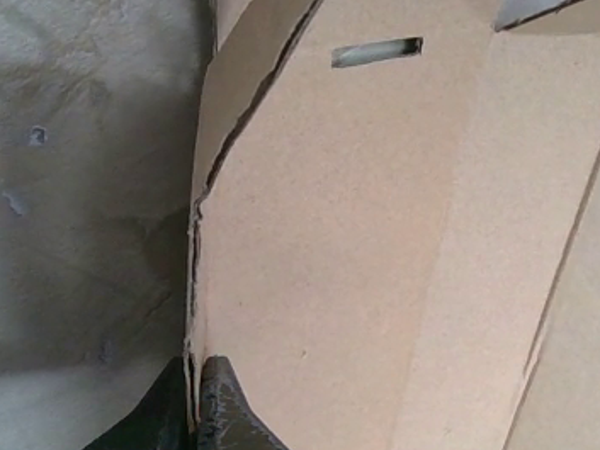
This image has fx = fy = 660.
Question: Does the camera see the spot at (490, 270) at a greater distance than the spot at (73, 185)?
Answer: yes

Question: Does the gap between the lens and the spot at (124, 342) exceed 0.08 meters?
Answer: yes

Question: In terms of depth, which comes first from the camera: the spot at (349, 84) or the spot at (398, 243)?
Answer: the spot at (349, 84)

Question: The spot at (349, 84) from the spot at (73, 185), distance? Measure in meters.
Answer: ~0.067 meters

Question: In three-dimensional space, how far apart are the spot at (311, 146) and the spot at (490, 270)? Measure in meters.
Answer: ~0.098 meters

